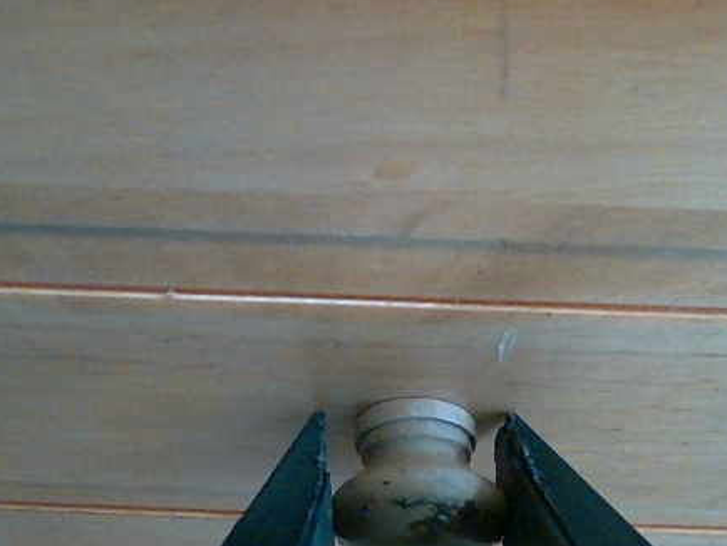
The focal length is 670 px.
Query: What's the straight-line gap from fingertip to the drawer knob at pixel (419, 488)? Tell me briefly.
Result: The gap between the jaw tips and the drawer knob at pixel (419, 488) is about 16mm.
